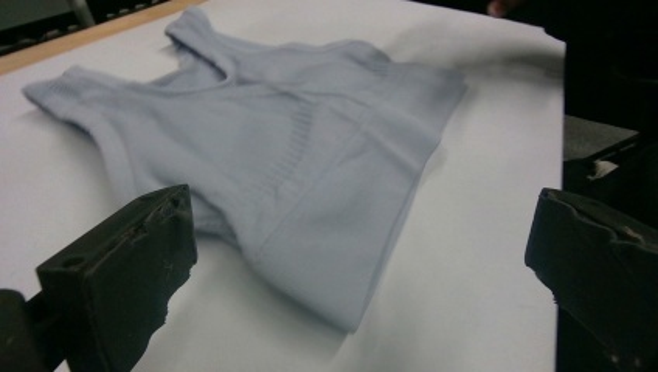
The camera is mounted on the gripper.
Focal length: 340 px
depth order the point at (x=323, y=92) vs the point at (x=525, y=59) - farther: The point at (x=525, y=59)
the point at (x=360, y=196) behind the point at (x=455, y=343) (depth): 0.049 m
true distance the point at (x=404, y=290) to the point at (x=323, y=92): 0.150 m
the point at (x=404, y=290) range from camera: 0.187 m
